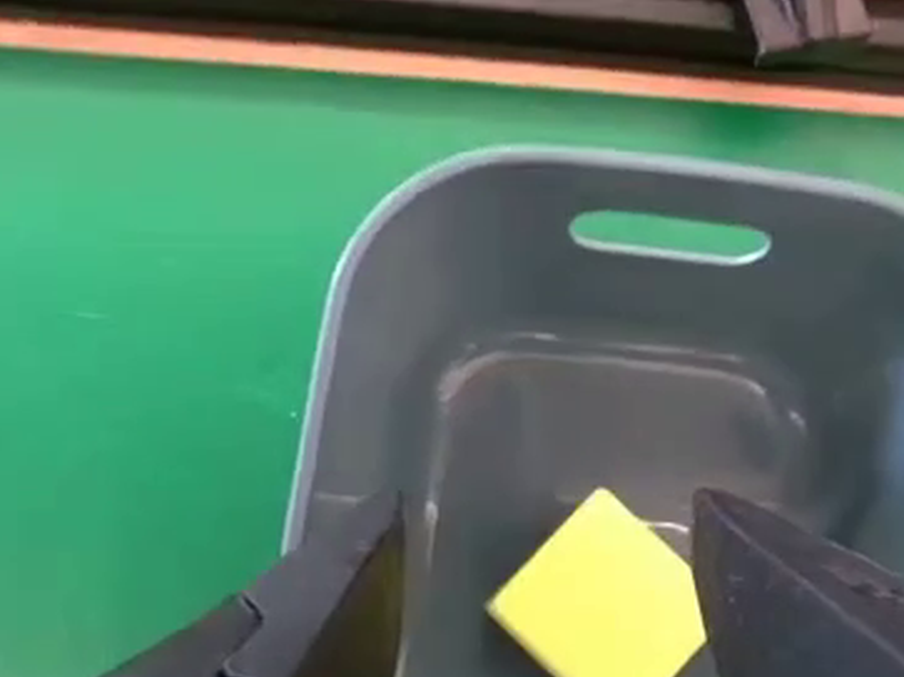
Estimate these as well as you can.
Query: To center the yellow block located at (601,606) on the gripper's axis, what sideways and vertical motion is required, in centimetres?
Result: right by 0.9 centimetres, then down by 3.0 centimetres
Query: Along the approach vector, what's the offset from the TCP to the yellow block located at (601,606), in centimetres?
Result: 2.6 centimetres
